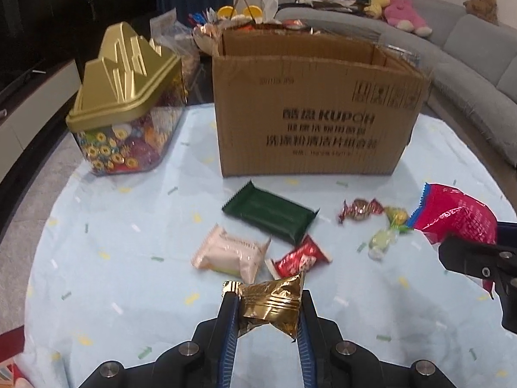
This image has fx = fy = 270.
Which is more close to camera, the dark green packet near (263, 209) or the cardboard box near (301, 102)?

The cardboard box

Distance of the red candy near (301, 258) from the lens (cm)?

About 23.5 cm

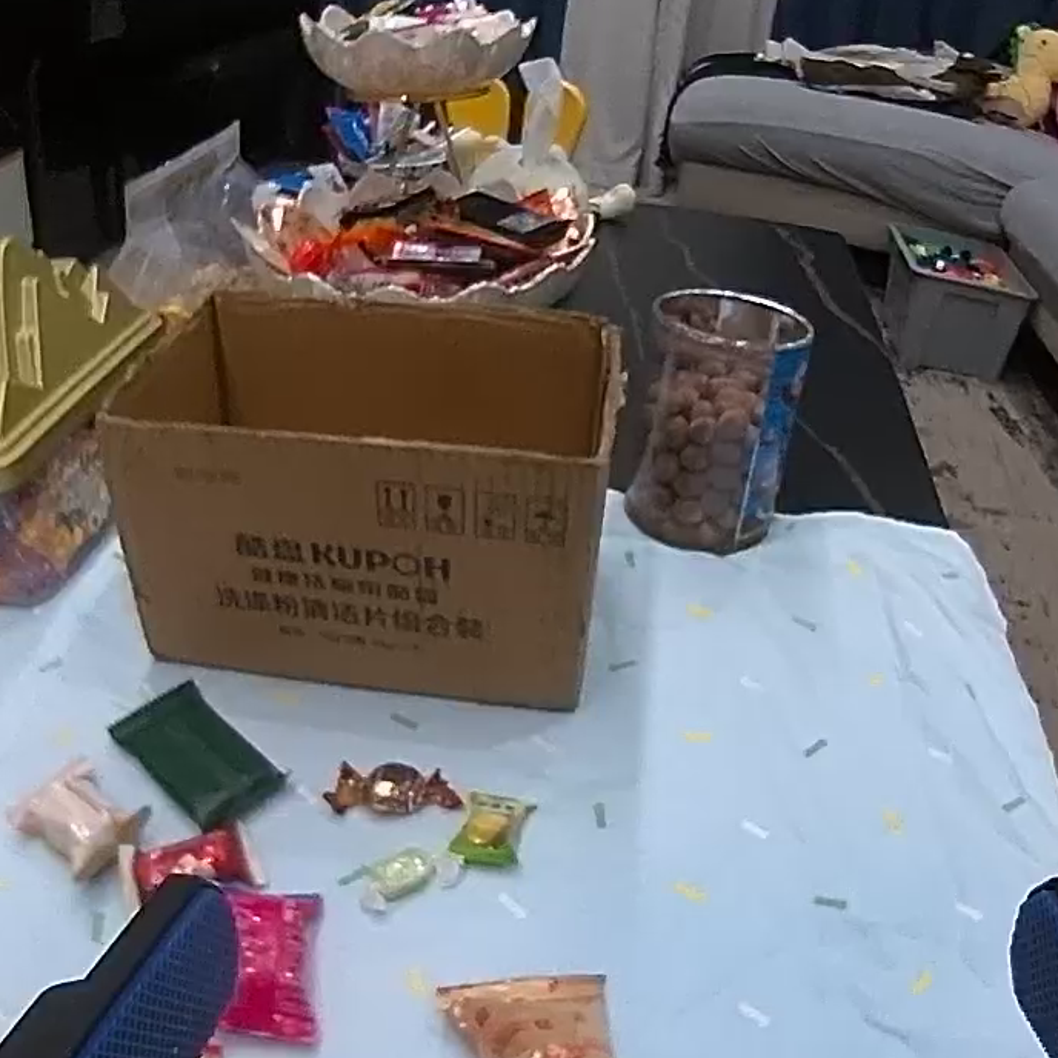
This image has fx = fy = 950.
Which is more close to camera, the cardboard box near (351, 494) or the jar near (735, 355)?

The cardboard box

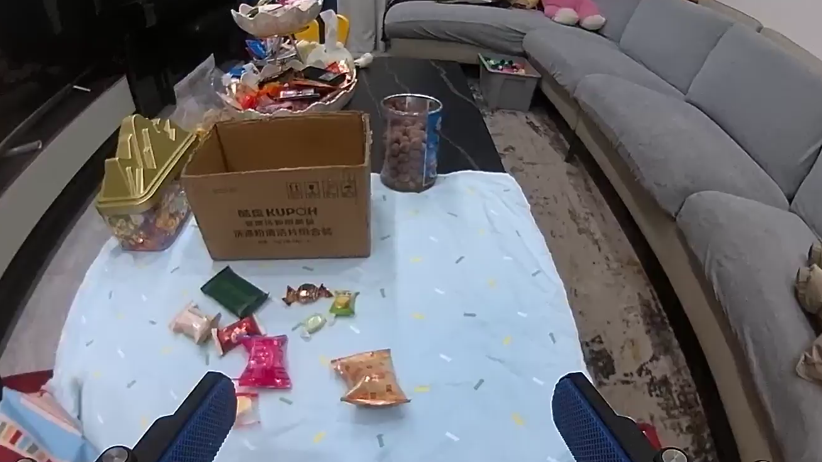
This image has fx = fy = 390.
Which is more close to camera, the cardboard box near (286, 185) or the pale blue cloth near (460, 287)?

The cardboard box

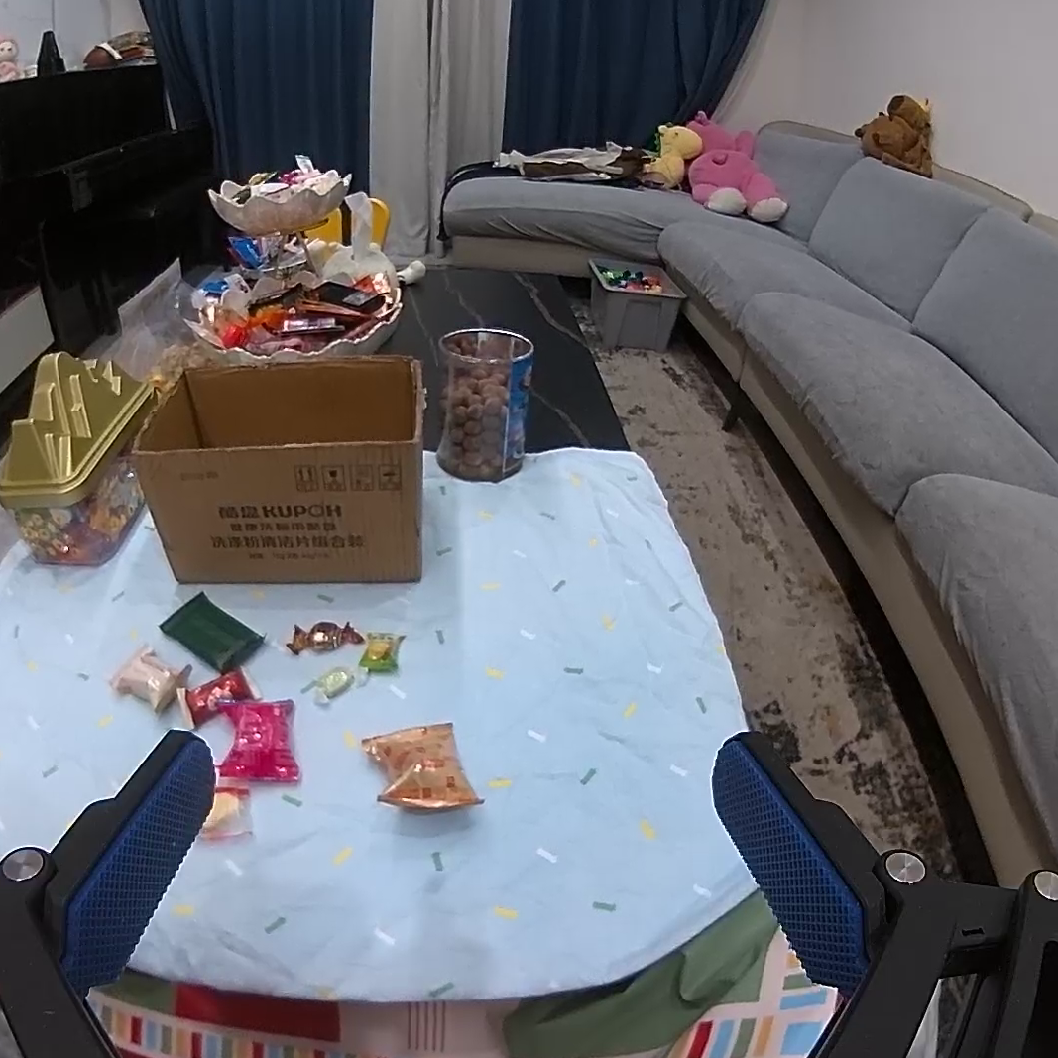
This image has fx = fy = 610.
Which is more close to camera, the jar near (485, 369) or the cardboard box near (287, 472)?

The cardboard box

